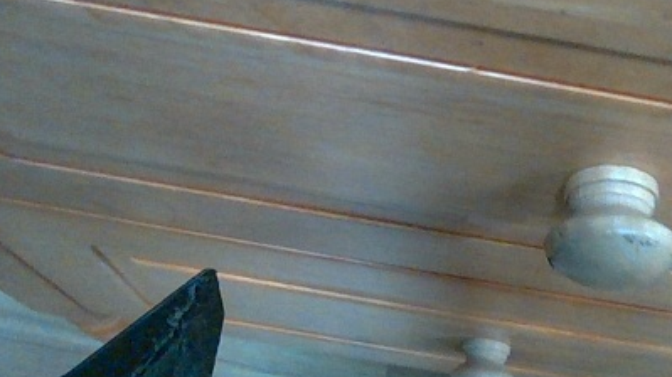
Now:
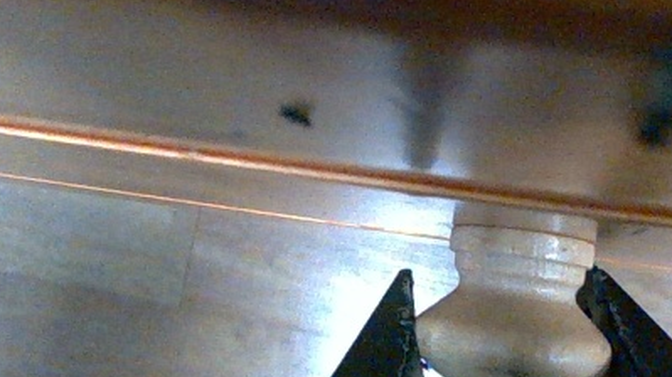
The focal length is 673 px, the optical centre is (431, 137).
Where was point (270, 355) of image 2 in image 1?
out of view
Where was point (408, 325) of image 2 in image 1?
on the gripper
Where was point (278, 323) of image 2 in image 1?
out of view
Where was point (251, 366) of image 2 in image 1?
out of view
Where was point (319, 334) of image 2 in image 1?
out of view
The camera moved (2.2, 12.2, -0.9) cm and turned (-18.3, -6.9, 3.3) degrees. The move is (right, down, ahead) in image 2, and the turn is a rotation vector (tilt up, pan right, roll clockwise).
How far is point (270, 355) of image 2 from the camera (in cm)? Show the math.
Same point in image 1: out of view, so can't triangulate
Depth by eye: about 41.7 cm
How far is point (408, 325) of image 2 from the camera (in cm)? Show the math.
Same point in image 1: it moves with the camera, so can't triangulate
Depth by eye: about 8.4 cm
